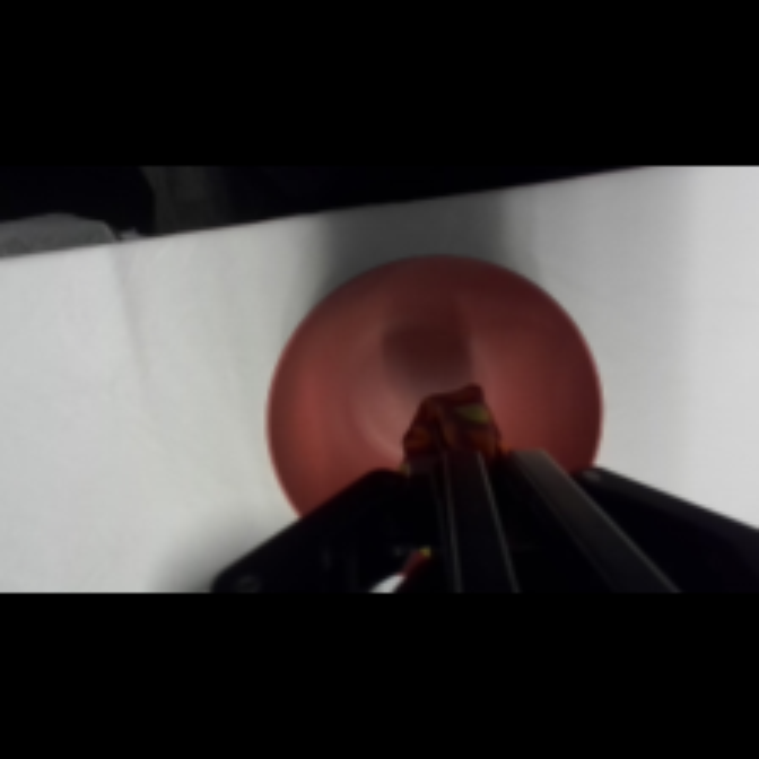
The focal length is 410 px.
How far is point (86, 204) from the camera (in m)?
0.762
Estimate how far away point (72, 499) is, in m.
0.284
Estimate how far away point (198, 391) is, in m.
0.270
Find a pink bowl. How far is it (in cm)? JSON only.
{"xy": [350, 384], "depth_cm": 26.3}
